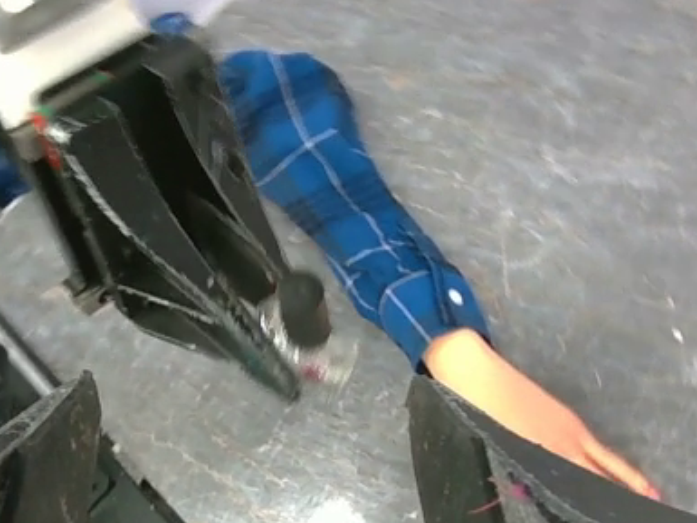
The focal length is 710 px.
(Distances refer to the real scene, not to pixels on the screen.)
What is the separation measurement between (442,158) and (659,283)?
212 mm

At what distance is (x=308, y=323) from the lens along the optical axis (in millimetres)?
216

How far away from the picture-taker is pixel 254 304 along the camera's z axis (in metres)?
0.278

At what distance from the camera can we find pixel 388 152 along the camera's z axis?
68.3cm

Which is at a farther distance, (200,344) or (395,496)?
(395,496)

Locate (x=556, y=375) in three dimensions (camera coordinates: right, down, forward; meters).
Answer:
(0.154, 0.086, 0.547)

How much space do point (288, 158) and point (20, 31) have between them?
0.441 metres

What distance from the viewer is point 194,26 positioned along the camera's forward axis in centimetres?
83.2

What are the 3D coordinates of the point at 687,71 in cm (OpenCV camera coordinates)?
(29.3, -16.5, 66.3)

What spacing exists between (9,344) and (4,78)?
51.3 centimetres

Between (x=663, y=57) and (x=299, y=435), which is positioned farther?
(x=663, y=57)

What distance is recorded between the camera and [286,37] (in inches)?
31.12

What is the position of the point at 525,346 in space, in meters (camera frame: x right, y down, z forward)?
(0.135, 0.066, 0.563)

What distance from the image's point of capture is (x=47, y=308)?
67.1 cm

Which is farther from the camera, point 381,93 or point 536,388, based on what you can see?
point 381,93

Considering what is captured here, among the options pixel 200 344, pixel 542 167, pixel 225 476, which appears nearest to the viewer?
pixel 200 344

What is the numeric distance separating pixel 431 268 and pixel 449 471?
1.471 ft

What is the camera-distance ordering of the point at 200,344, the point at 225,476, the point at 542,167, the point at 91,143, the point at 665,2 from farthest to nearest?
1. the point at 665,2
2. the point at 542,167
3. the point at 225,476
4. the point at 200,344
5. the point at 91,143

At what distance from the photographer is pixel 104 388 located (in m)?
0.614

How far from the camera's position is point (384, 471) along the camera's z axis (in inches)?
20.97

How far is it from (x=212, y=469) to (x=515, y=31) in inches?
19.91

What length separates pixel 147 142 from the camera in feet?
0.794

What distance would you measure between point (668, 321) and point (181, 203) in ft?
1.375
